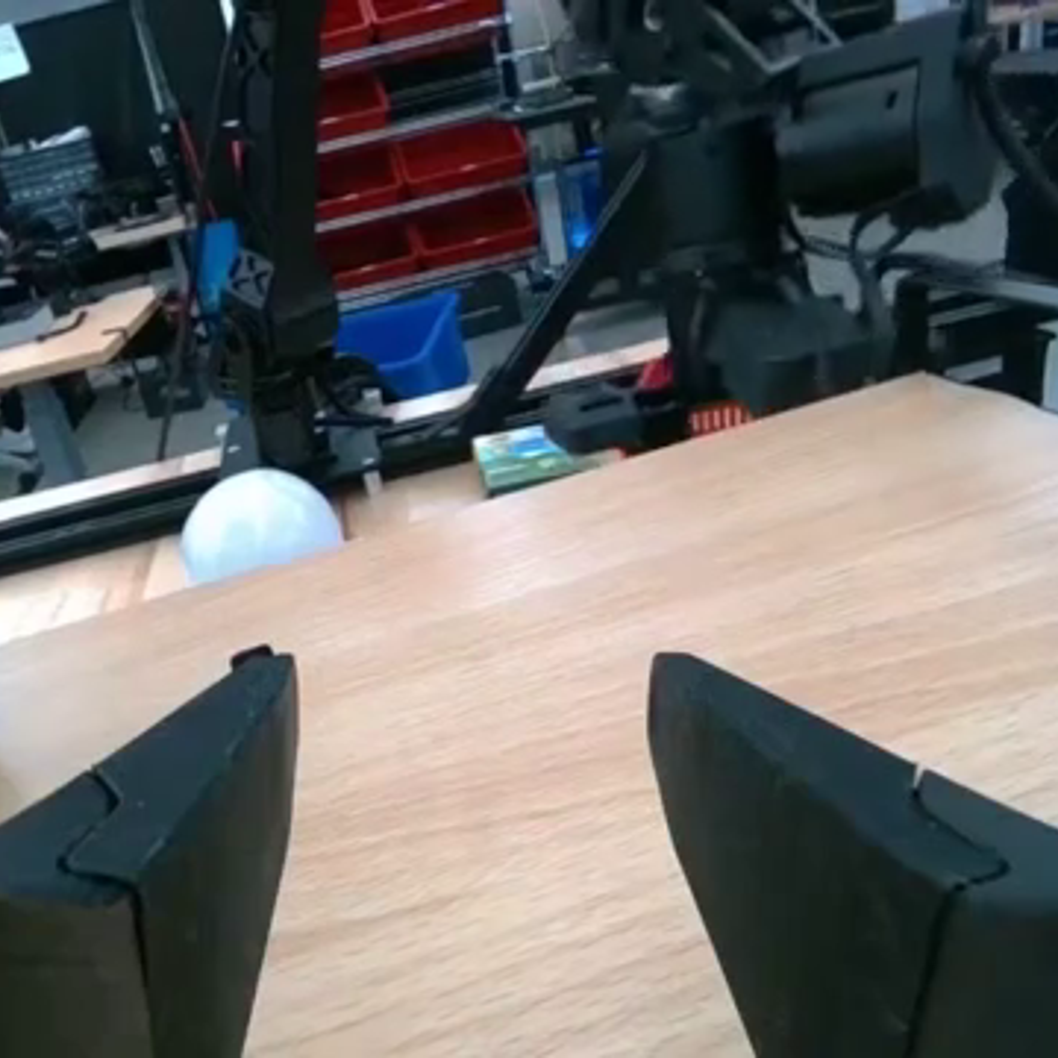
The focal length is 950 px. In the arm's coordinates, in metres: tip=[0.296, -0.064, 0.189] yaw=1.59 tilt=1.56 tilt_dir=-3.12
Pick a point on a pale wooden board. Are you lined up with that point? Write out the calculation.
Pale wooden board: at (1021, 589)
Spot straight below the gripper: (553, 1009)
Gap right in the picture ≈ 0.106 m
Gap up in the picture ≈ 0.075 m
Picture right, in the arm's axes = (cos(yaw), sin(yaw)) = (cos(1.59), sin(1.59)) = (-0.019, 1.000)
Picture up, in the arm's axes = (-sin(yaw), cos(yaw)) = (-1.000, -0.019)
Move = gap right × picture right + gap up × picture up = 0.106 × (-0.019, 1.000) + 0.075 × (-1.000, -0.019) = (-0.077, 0.105) m
Goal = tip + move = (0.296, -0.064) + (-0.077, 0.105) = (0.219, 0.041) m
Length of the move = √((-0.077)² + 0.105²) = 0.130 m
Lined up (within 0.02 m)? 0.130 ≥ 0.02, so no
